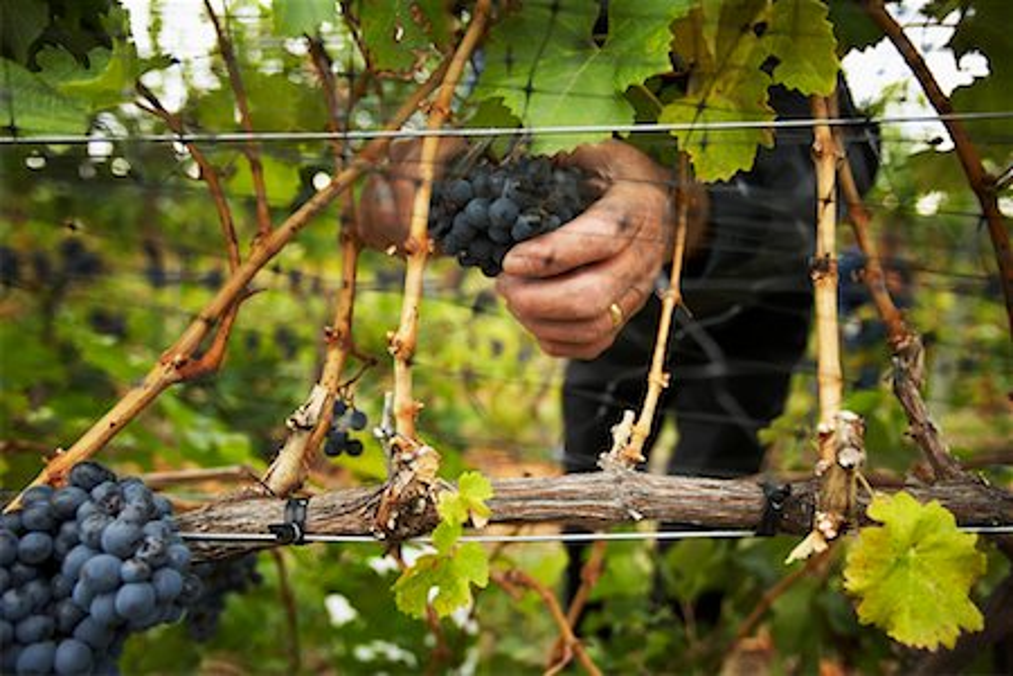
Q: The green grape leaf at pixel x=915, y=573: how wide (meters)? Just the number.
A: 0.057
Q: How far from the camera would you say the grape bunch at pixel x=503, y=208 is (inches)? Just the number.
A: 36.5
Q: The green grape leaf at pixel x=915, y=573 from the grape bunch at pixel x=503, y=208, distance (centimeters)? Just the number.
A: 26.7
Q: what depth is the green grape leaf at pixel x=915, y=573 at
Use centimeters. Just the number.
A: 83.9
